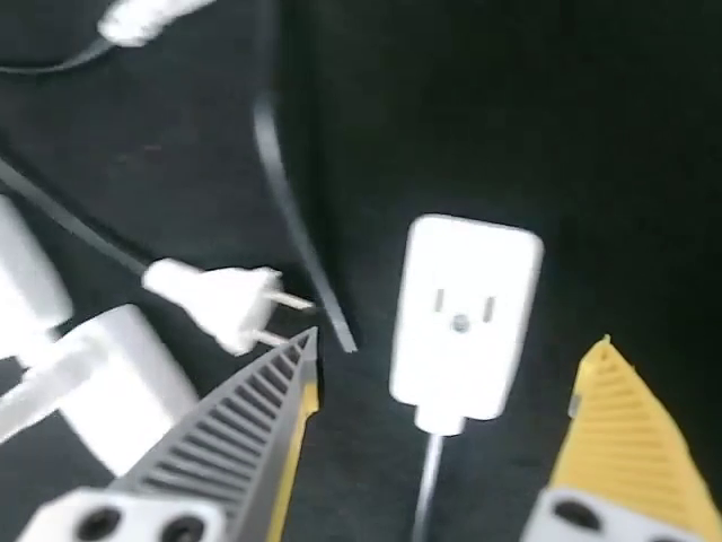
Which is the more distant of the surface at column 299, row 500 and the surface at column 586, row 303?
The surface at column 299, row 500.
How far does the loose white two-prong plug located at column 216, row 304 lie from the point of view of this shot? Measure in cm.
14.9 cm.
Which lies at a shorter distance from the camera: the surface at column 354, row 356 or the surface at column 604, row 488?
The surface at column 604, row 488.
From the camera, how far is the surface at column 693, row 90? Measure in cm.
12.6 cm.
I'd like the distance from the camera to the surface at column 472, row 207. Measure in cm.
14.2 cm.
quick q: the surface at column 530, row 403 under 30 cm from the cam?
Yep.
